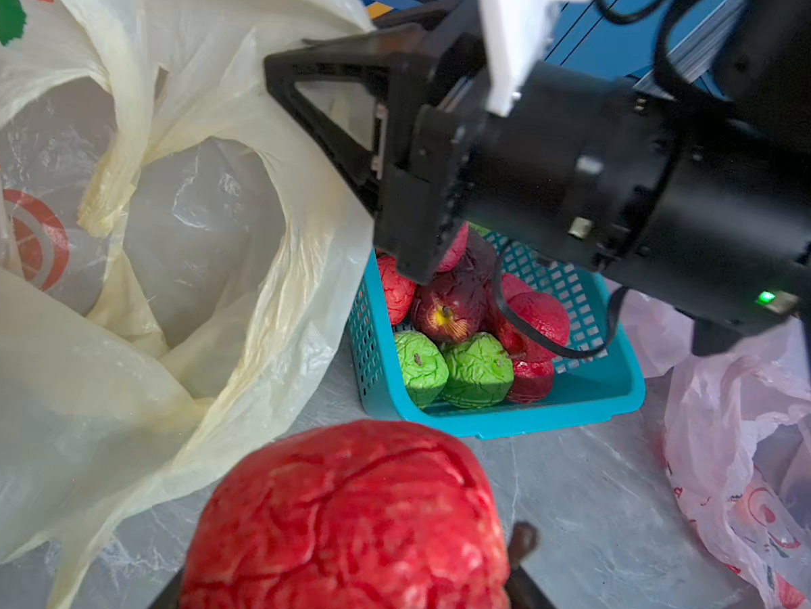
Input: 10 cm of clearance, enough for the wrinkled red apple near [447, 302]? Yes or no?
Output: yes
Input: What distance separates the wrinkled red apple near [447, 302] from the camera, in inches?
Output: Approximately 15.6 in.
